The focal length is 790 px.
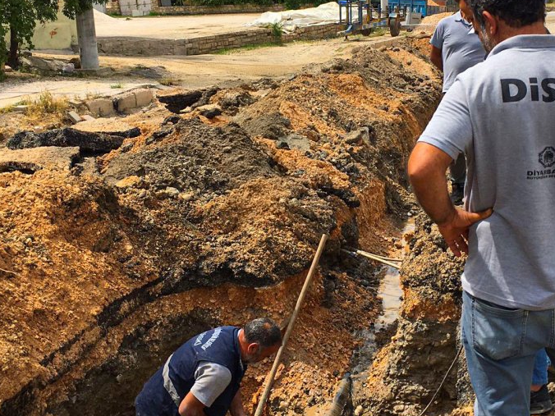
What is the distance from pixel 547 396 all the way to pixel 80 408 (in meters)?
2.79

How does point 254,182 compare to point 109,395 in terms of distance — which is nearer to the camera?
point 109,395

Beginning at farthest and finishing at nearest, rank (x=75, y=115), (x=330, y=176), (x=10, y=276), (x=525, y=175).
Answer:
(x=75, y=115) → (x=330, y=176) → (x=10, y=276) → (x=525, y=175)

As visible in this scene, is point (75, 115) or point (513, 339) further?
point (75, 115)

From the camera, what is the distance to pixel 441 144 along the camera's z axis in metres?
2.27

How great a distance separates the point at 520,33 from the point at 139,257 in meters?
3.66

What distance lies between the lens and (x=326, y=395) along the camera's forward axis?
202 inches

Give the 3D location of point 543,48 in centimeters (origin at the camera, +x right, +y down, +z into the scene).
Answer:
(81, -49, 234)

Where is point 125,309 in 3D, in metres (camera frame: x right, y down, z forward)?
(-0.99, 0.67, 5.28)

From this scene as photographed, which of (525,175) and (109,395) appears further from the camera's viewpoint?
(109,395)

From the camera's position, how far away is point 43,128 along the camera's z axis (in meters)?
10.00

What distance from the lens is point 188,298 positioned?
222 inches

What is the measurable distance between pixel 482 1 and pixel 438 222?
726 mm

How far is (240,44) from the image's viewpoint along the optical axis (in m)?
24.8

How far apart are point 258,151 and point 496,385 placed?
501cm

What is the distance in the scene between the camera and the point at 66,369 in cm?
480

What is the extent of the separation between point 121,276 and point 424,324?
6.71 ft

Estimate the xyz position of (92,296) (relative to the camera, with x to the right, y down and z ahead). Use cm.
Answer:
(-117, 56, 512)

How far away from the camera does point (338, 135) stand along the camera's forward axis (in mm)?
9226

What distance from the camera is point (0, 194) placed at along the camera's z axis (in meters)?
5.55

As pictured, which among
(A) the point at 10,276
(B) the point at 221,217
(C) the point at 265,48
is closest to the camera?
(A) the point at 10,276

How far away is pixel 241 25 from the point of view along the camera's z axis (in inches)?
1128

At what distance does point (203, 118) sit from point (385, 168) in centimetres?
230
